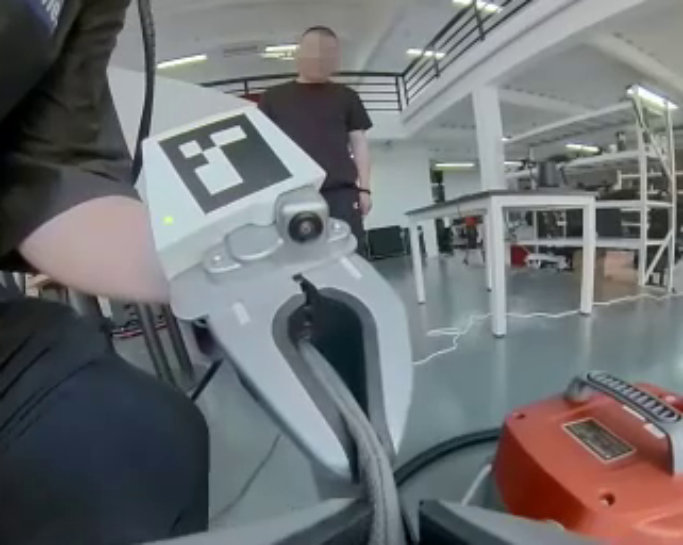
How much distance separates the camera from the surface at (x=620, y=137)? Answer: about 1.97 m
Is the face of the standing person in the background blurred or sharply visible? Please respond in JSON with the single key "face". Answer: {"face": "blurred"}
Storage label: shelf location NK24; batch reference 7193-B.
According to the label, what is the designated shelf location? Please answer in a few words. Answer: Shelf location NK24
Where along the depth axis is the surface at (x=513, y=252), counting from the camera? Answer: about 3.52 m
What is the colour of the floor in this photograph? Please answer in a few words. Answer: Grey, slightly greenish
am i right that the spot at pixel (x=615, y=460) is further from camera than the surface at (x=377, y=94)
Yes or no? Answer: no
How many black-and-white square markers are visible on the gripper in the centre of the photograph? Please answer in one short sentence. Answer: There is one black-and-white square marker on the gripper.
